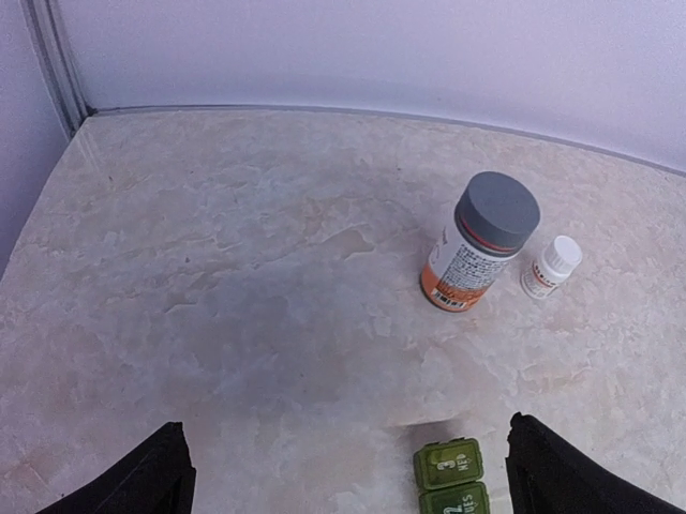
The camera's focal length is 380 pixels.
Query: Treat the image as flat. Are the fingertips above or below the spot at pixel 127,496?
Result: The fingertips appear above the spot at pixel 127,496 in the image.
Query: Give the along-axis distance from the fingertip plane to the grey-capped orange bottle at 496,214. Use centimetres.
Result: It's 13.7 cm.
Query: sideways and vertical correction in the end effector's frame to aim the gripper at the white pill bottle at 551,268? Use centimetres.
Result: It's 16.9 cm to the right and 4.3 cm down in the gripper's frame.
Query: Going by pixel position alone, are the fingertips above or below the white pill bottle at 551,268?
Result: In the photo, the fingertips are below the white pill bottle at 551,268.
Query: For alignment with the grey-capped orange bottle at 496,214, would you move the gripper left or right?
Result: Pretty sure it's right.
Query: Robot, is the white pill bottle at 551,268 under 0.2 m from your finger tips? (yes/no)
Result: No.
